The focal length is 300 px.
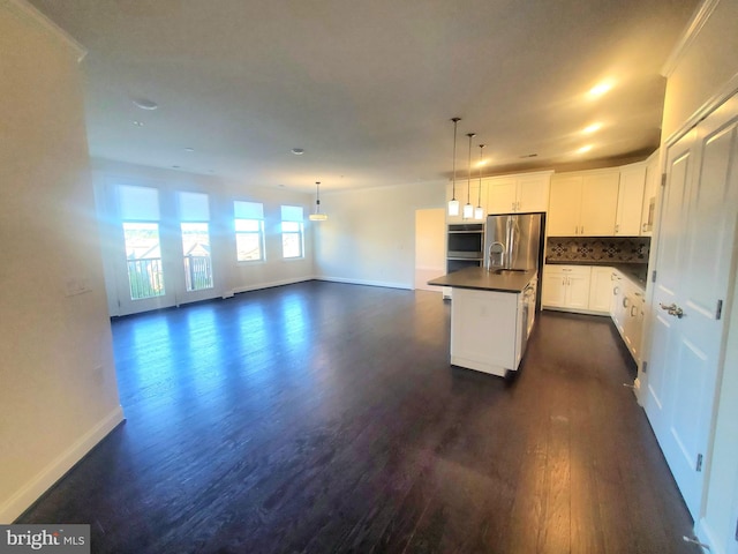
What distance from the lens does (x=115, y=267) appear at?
17.1 ft

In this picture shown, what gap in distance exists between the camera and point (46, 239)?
5.89ft

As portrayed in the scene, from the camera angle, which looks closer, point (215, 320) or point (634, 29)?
point (634, 29)

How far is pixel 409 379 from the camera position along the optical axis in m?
3.01

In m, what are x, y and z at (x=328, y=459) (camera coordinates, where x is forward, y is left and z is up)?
(1.93, 0.26, -1.18)

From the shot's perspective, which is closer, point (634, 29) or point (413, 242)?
point (634, 29)

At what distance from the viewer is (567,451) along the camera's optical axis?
6.51 feet

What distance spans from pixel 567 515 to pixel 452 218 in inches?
209

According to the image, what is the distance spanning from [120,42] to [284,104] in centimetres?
122

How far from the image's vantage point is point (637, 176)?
14.8ft

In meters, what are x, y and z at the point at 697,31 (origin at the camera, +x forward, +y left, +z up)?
(1.78, -1.95, 1.45)

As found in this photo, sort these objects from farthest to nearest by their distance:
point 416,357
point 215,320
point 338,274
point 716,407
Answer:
point 338,274, point 215,320, point 416,357, point 716,407

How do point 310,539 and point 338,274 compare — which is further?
point 338,274

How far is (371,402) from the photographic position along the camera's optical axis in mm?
2600

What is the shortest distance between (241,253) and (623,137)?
296 inches

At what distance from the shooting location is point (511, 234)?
543 cm

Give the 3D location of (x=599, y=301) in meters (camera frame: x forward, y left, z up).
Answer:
(5.01, -3.85, -0.42)

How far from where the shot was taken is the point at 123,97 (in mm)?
2705

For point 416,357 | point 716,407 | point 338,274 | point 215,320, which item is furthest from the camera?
point 338,274

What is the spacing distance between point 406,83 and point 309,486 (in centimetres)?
298

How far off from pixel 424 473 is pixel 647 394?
6.43ft

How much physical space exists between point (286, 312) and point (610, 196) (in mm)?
5853

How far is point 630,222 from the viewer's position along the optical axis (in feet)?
15.3
